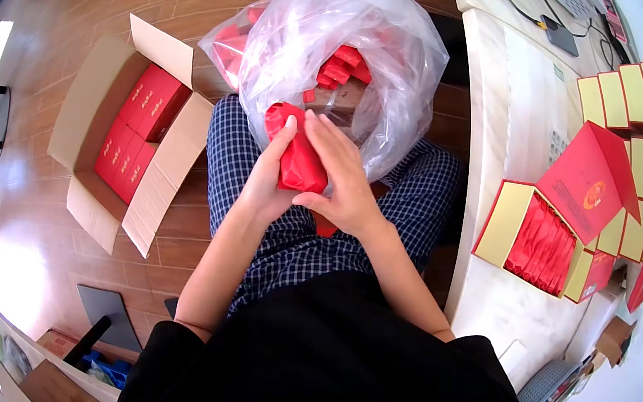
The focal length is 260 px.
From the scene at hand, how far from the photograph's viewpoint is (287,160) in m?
0.277

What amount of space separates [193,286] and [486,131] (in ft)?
1.483

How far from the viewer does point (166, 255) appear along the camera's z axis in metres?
0.964

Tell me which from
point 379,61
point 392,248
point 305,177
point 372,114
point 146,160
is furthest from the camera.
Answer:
point 146,160

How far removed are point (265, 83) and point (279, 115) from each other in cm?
9.9

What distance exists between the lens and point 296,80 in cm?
36.1

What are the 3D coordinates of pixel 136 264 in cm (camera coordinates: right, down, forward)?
(-85.9, 28.8, 92.8)

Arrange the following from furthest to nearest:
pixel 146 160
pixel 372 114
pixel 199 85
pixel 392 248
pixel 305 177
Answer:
pixel 199 85 → pixel 146 160 → pixel 372 114 → pixel 392 248 → pixel 305 177

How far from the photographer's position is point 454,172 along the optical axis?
0.521 meters

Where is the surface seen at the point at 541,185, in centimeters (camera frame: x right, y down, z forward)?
(28.1, -2.3, 23.5)

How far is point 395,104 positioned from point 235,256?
365mm

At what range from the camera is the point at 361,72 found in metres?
0.518

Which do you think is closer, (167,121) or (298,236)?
(298,236)

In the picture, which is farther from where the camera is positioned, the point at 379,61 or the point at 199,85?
the point at 199,85

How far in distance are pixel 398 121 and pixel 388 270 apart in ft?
0.874

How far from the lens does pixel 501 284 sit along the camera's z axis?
1.107 feet

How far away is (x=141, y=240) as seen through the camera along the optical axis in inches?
25.77

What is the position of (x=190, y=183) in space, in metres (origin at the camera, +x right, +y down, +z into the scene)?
(-0.577, -0.079, 1.018)

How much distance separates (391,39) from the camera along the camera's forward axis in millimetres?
403

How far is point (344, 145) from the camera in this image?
0.975 feet

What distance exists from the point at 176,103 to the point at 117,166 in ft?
1.137

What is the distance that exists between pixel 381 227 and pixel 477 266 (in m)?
0.171

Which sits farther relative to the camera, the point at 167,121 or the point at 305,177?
the point at 167,121
